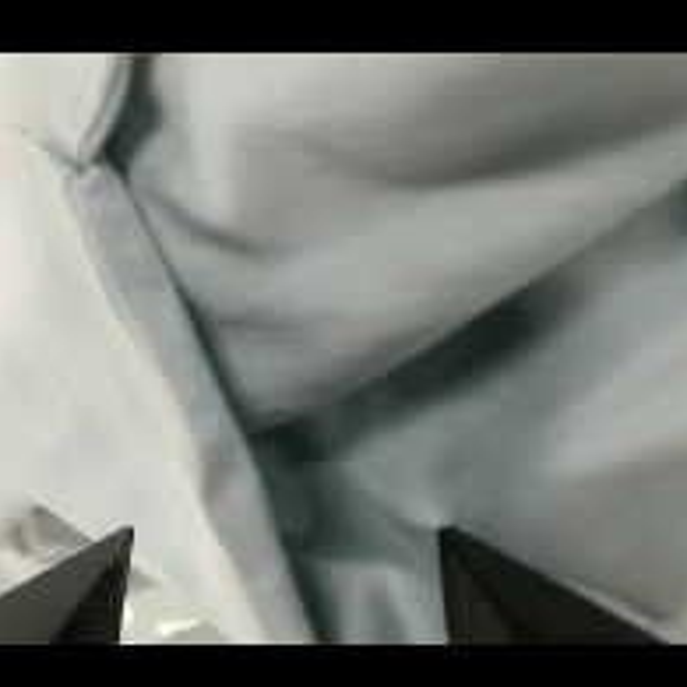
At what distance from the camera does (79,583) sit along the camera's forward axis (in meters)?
0.153

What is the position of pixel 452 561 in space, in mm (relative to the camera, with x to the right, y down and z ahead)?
(25, 49, 183)

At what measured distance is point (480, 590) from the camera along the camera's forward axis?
16.6 centimetres

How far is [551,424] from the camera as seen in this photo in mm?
164

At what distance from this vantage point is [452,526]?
0.189 meters

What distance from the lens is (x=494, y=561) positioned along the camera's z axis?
0.170 meters

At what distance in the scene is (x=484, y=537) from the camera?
0.185 meters

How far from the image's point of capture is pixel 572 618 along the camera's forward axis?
0.142 meters

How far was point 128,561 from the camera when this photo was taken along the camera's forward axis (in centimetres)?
18.3

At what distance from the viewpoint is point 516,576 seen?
163 mm
